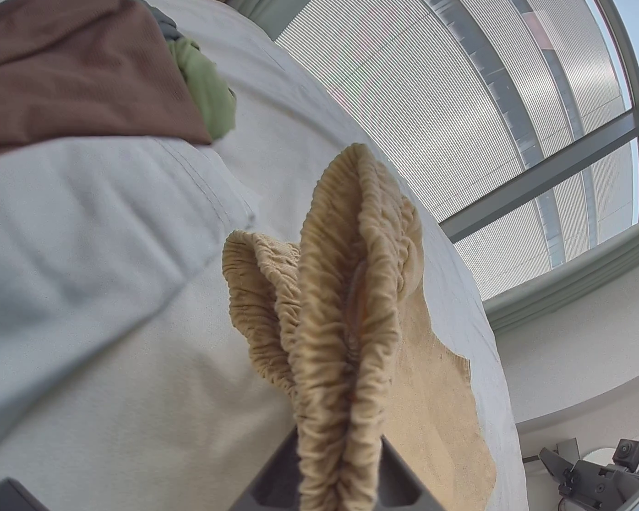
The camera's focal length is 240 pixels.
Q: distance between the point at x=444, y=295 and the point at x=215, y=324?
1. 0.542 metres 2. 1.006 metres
1. 0.542 metres
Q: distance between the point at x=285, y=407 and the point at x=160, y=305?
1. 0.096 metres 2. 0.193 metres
1. 0.096 metres
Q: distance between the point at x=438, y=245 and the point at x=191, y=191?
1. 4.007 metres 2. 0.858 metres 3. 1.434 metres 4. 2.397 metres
2. 0.858 metres
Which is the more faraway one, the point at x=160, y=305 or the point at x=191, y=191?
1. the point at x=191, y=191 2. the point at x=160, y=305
1. the point at x=191, y=191
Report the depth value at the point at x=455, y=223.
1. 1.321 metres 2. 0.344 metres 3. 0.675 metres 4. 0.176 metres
1. 1.321 metres
